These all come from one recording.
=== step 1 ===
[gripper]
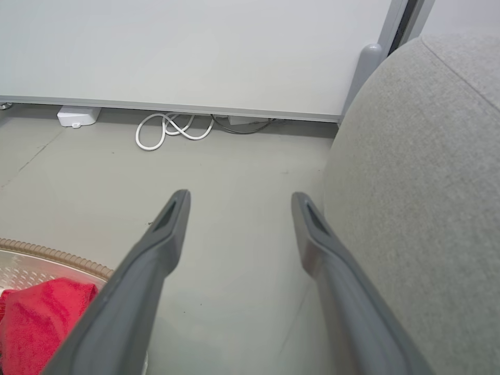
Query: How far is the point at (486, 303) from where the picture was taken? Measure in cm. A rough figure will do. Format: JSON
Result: {"result_cm": 11}
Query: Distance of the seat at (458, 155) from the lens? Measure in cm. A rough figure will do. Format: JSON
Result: {"result_cm": 15}
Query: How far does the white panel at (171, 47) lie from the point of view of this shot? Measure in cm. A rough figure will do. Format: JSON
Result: {"result_cm": 53}
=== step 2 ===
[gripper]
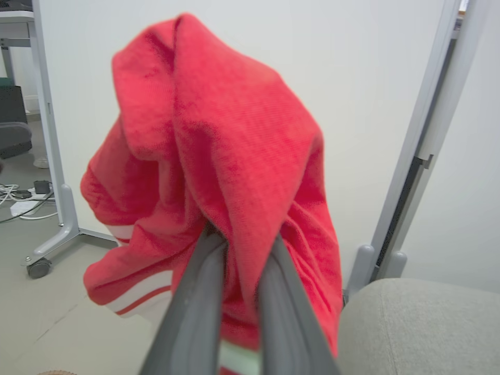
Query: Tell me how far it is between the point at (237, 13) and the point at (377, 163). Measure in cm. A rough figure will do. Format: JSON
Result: {"result_cm": 47}
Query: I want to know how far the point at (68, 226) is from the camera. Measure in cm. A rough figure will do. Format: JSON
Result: {"result_cm": 86}
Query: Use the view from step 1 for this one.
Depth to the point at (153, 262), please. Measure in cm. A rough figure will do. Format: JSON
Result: {"result_cm": 7}
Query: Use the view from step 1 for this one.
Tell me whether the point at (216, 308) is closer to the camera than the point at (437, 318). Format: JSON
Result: {"result": false}
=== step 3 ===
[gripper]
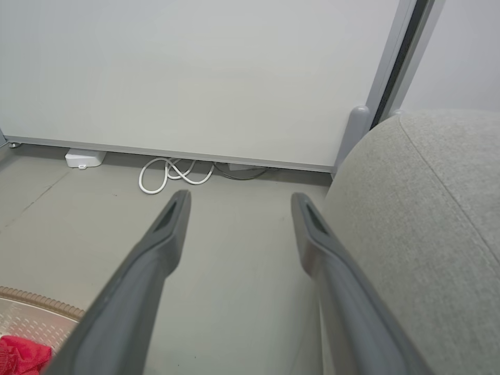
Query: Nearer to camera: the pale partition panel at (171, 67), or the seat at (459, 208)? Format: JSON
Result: {"result": "seat"}
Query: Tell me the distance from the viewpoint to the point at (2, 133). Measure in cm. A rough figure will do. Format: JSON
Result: {"result_cm": 68}
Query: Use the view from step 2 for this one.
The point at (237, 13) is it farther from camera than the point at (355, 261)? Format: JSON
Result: {"result": false}
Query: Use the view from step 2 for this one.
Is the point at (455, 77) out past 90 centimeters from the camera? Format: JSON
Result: {"result": false}
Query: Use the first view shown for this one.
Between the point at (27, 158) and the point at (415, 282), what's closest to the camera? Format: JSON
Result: {"result": "point at (415, 282)"}
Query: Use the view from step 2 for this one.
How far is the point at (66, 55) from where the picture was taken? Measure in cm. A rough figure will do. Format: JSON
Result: {"result_cm": 67}
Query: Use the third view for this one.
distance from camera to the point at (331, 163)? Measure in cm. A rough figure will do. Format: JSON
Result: {"result_cm": 66}
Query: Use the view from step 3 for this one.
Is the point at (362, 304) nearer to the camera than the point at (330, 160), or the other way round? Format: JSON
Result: {"result": "point at (362, 304)"}
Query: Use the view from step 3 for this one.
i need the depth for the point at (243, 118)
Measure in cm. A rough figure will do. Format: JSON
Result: {"result_cm": 60}
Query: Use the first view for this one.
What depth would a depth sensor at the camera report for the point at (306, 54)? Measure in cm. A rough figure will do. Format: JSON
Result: {"result_cm": 52}
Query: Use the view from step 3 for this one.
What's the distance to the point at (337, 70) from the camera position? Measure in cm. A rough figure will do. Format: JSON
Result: {"result_cm": 52}
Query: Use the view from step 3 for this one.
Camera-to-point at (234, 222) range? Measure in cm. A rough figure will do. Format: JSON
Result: {"result_cm": 60}
